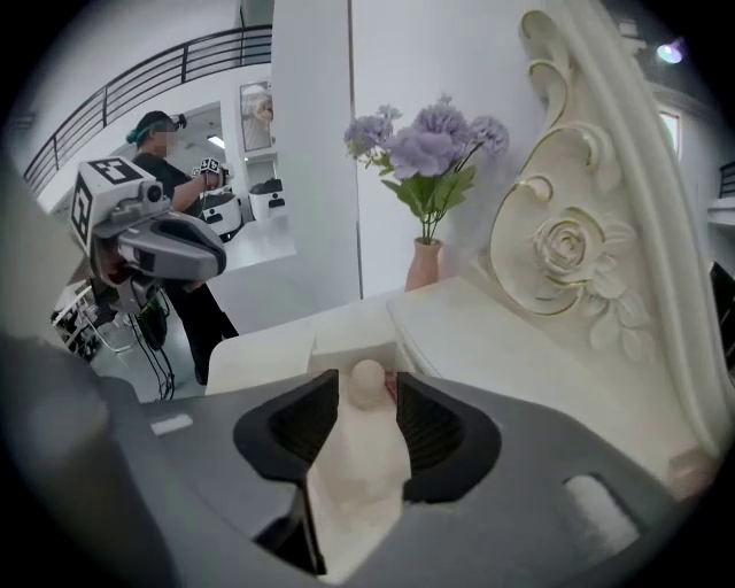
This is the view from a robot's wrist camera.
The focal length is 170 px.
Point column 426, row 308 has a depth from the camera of 194 millimeters.
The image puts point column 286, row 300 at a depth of 683 millimeters.
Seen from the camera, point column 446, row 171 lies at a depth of 142 millimeters.
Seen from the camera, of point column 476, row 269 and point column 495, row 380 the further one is point column 476, row 269.
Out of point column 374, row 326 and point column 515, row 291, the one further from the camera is point column 374, row 326.
